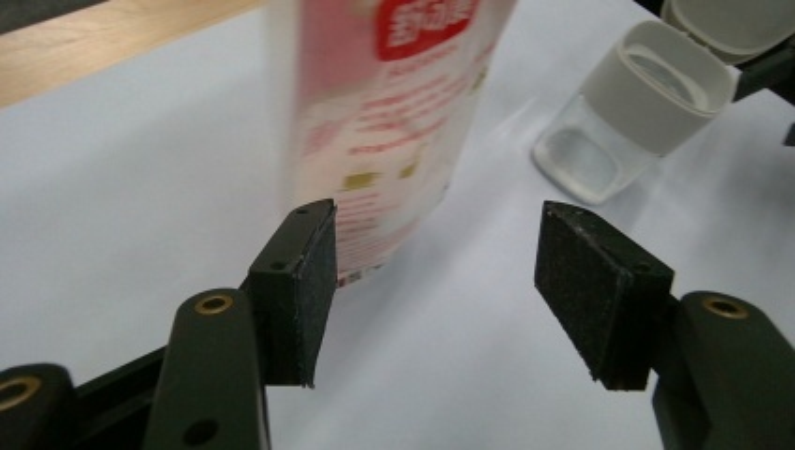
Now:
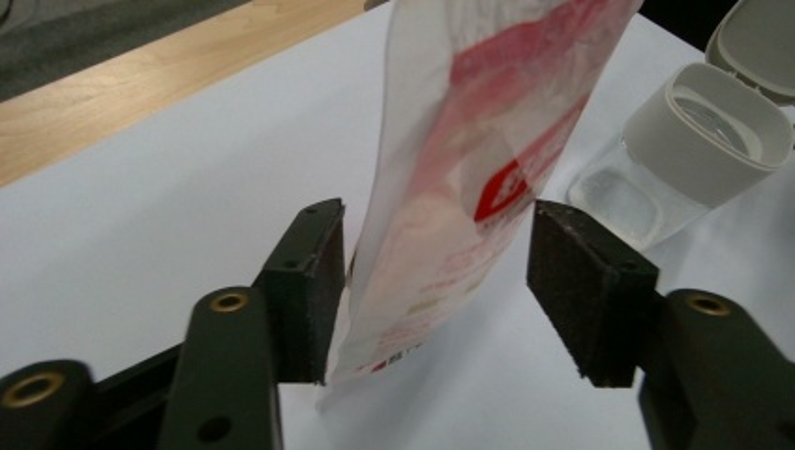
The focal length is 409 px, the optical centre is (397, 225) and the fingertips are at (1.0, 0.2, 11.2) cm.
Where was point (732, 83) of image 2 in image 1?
[683, 41]
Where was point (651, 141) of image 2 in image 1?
[609, 98]
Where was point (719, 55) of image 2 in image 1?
[673, 15]
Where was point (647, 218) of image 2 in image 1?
[607, 173]
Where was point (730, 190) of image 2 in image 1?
[677, 138]
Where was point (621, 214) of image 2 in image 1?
[583, 170]
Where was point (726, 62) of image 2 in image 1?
[680, 22]
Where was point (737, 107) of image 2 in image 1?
[685, 63]
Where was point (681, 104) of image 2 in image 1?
[636, 60]
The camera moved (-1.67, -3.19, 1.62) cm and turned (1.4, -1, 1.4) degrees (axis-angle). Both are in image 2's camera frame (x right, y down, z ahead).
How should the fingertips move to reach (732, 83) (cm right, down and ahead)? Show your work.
In image 1: (683, 41)
Lens distortion: small
Without the rotation = (683, 41) rotated by (-1.4, 1, -1.4) degrees = (686, 44)
Disparity in x = 686 - 732 = -46 px
Pixels from centre = 686 - 397 = 289 px
Depth = (focal length · move right - pixels from centre · move ahead) / disparity = (409 · (-1.67) - 289 · 1.62) / (-46) = (-683.03 - 468.18) / (-46) = -1151.21 / (-46) = 25.0 cm
Right of the camera ≈ 20.7 cm
Down from the camera ≈ -8.8 cm
From the fingertips = (right, down, depth) - fingertips = (20.7, -8.8, 25.0) - (1.0, 0.2, 11.2) = (19.7, -9.0, 13.8) cm
Between the fingers? no
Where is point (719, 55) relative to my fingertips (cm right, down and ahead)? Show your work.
In image 1: (673, 15)
Lens distortion: small
Without the rotation = (673, 15) rotated by (-1.4, 1, -1.4) degrees = (675, 18)
Disparity in x = 675 - 719 = -44 px
Pixels from centre = 675 - 397 = 278 px
Depth = (focal length · move right - pixels from centre · move ahead) / disparity = (409 · (-1.67) - 278 · 1.62) / (-44) = (-683.03 - 450.36) / (-44) = -1133.39 / (-44) = 25.8 cm
Right of the camera ≈ 20.6 cm
Down from the camera ≈ -10.8 cm
From the fingertips = (right, down, depth) - fingertips = (20.6, -10.8, 25.8) - (1.0, 0.2, 11.2) = (19.6, -11.0, 14.6) cm
Between the fingers? no
